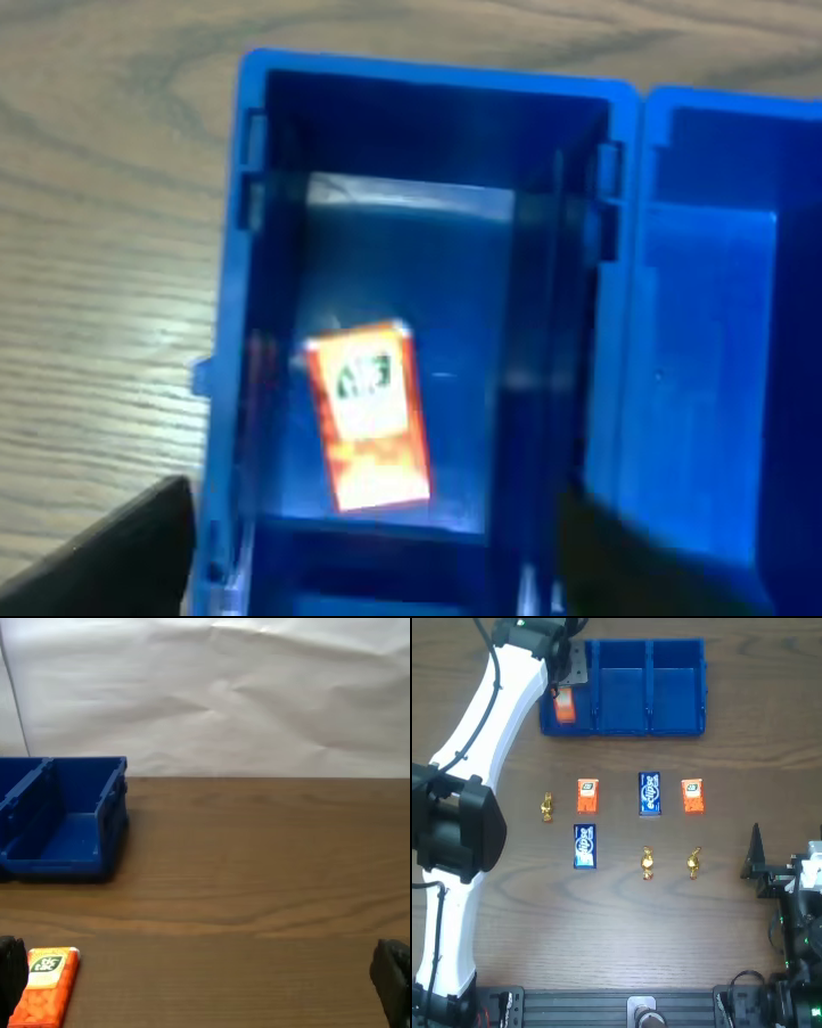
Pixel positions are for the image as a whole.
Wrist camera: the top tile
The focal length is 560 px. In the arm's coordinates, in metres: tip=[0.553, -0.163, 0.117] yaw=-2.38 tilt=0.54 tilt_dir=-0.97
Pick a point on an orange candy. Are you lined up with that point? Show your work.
Orange candy: at (372, 439)
Where the gripper would land: (356, 438)
Offset right in the image ≈ 0.006 m
Offset up in the image ≈ -0.001 m
Image right, in the arm's axes = (cos(yaw), sin(yaw)) = (cos(-2.38), sin(-2.38)) = (-0.724, -0.690)
Image up, in the arm's axes = (-sin(yaw), cos(yaw)) = (0.690, -0.724)
Move = offset right · image right + offset up · image up = 0.006 · (-0.724, -0.690) + (-0.001) · (0.690, -0.724) = (-0.005, -0.003) m
New position = tip + move = (0.553, -0.163) + (-0.005, -0.003) = (0.548, -0.166) m
Distance to move = √((-0.005)² + (-0.003)²) = 0.006 m
Lined up (within 0.02 m)? 0.006 < 0.02, so yes
